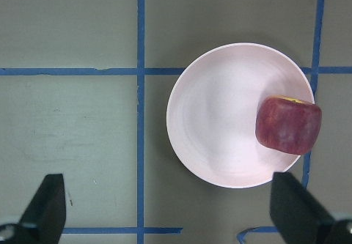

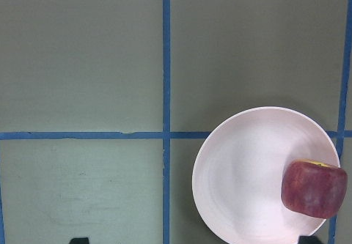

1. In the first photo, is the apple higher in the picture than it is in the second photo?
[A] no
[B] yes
B
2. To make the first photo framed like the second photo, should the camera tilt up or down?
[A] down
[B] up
B
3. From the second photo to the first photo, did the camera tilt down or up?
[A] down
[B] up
A
